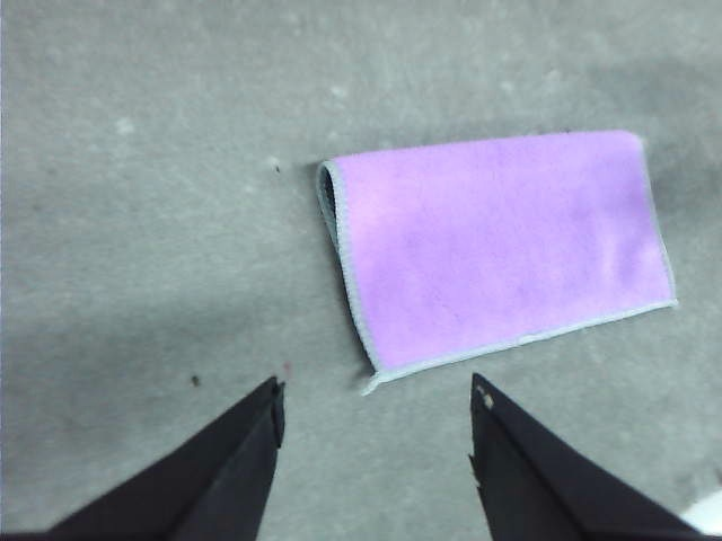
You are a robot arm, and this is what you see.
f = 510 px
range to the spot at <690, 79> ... 448 millimetres
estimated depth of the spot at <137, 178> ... 268 millimetres
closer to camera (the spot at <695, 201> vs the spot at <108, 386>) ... the spot at <108, 386>
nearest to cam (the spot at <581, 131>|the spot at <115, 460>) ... the spot at <115, 460>
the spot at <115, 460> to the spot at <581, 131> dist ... 364 millimetres
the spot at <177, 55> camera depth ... 297 millimetres
